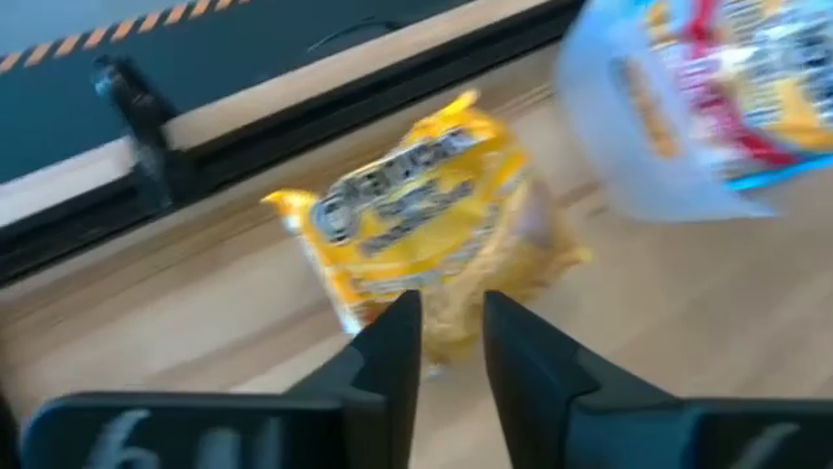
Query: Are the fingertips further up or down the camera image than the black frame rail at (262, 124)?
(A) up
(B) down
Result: (B) down
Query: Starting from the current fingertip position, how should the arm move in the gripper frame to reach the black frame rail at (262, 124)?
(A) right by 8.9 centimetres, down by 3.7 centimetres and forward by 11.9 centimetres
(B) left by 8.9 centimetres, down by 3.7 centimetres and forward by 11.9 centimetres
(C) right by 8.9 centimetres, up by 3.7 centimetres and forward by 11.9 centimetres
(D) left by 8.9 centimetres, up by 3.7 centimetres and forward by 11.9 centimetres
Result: (D) left by 8.9 centimetres, up by 3.7 centimetres and forward by 11.9 centimetres
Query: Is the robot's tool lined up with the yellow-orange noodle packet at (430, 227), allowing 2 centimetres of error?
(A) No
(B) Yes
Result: (B) Yes
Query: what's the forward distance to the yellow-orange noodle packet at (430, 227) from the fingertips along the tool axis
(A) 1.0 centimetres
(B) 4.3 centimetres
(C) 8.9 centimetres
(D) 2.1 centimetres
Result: (C) 8.9 centimetres
